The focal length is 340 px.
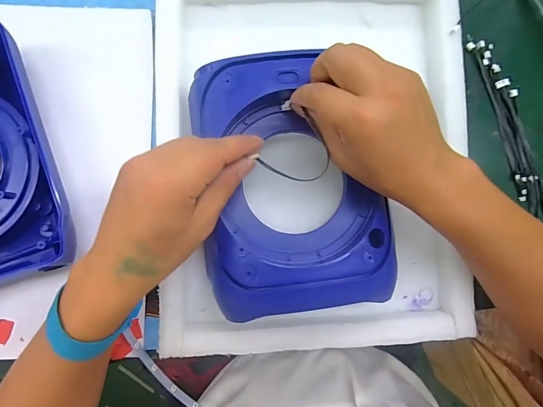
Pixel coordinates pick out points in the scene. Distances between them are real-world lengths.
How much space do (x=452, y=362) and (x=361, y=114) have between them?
0.92m

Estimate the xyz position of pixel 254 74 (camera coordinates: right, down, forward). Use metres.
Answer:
(-0.014, -0.108, 0.283)

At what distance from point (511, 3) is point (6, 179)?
0.57 m

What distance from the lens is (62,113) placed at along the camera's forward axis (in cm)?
34.1

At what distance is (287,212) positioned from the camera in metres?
0.31

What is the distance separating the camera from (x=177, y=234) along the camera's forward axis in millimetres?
224

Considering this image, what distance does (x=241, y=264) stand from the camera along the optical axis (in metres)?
0.27

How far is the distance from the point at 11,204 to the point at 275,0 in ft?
1.03

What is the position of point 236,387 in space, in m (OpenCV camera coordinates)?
(-0.041, 0.210, 0.386)

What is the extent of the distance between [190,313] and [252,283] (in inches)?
3.21

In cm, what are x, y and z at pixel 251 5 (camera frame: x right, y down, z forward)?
(-2.1, -20.2, 34.5)

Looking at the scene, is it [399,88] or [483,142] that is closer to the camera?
[399,88]

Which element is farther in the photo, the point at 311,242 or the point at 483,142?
the point at 483,142

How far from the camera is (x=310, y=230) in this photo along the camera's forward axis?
31.1cm

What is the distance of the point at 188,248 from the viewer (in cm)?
23.7

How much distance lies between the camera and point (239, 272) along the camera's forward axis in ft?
0.89

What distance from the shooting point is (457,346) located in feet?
2.69

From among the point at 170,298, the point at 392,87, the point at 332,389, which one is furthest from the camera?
the point at 332,389

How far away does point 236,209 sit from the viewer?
303 millimetres

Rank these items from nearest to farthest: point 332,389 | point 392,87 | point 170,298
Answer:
point 392,87
point 170,298
point 332,389

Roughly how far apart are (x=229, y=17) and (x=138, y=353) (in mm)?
342

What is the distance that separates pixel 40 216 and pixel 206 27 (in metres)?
0.24

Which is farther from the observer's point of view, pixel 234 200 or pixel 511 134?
pixel 511 134
